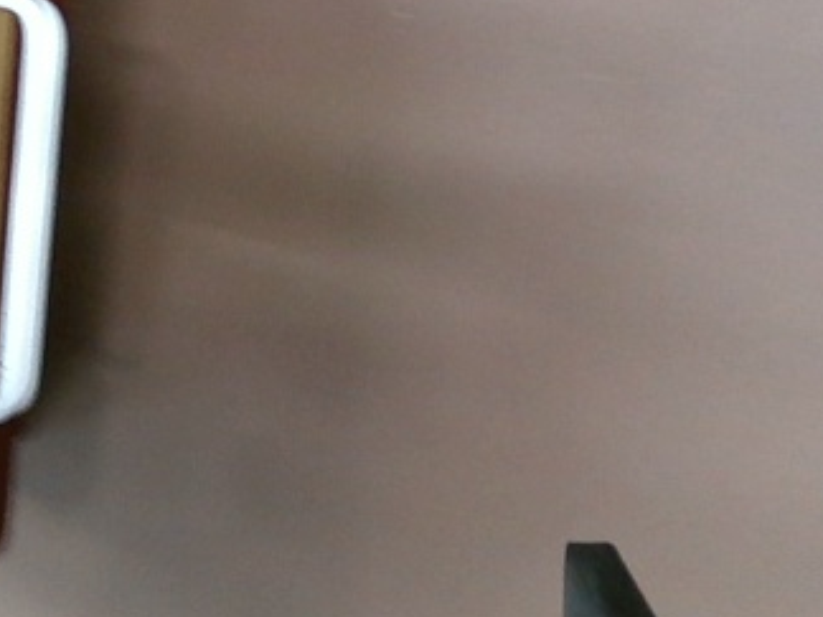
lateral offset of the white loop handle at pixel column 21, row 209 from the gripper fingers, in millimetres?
left: 107 mm
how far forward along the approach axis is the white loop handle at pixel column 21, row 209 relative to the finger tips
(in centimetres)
21.4 cm
